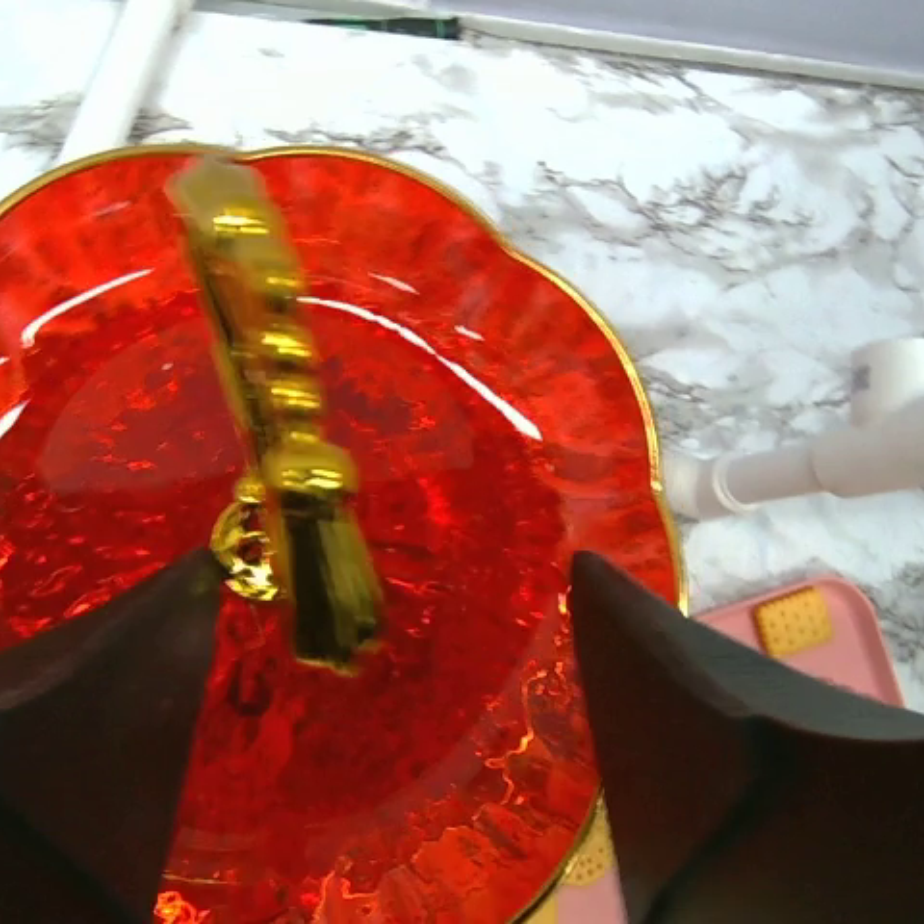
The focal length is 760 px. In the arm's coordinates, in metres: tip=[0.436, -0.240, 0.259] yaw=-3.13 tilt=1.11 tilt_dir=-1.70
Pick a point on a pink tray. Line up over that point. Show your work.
Pink tray: pixel (853, 663)
Where the gripper would land: (278, 610)
Gap right in the image ≈ 0.342 m
Gap up in the image ≈ -0.030 m
Image right, in the arm's axes = (cos(yaw), sin(yaw)) = (cos(-3.13), sin(-3.13)) = (-1.000, -0.012)
Image up, in the arm's axes = (-sin(yaw), cos(yaw)) = (0.012, -1.000)
Move = gap right × image right + gap up × image up = 0.342 × (-1.000, -0.012) + (-0.030) × (0.012, -1.000) = (-0.342, 0.026) m
Target = tip + move = (0.436, -0.240) + (-0.342, 0.026) = (0.094, -0.214) m
Length of the move = √((-0.342)² + 0.026²) = 0.343 m
Lined up to begin with (within 0.02 m)? 0.343 ≥ 0.02, so no
